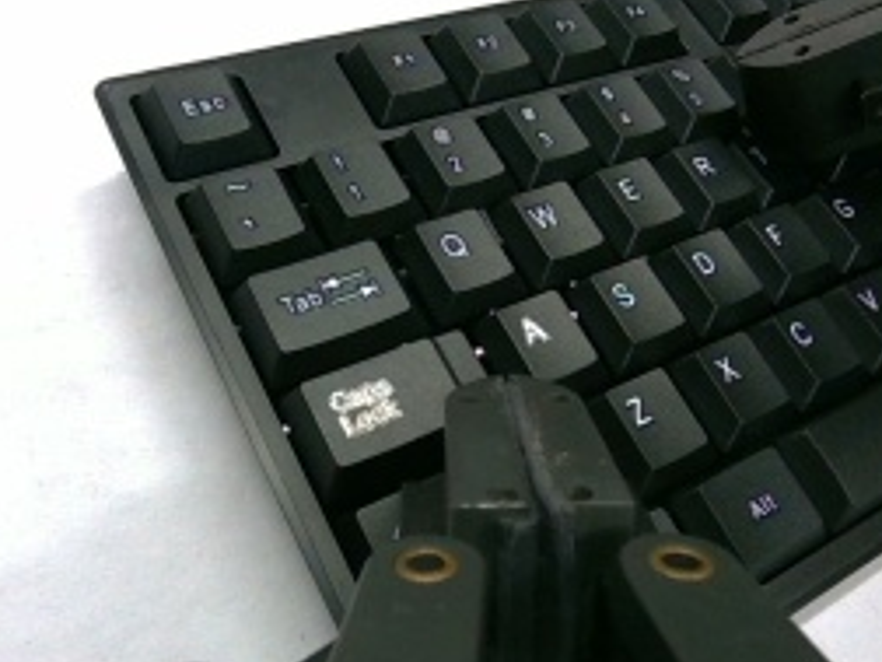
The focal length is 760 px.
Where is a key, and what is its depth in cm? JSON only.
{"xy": [323, 309], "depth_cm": 11.5}
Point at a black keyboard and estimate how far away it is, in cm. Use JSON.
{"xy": [467, 194], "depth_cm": 13.2}
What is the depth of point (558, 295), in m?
0.125
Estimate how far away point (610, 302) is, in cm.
12.7
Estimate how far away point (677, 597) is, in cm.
6.4
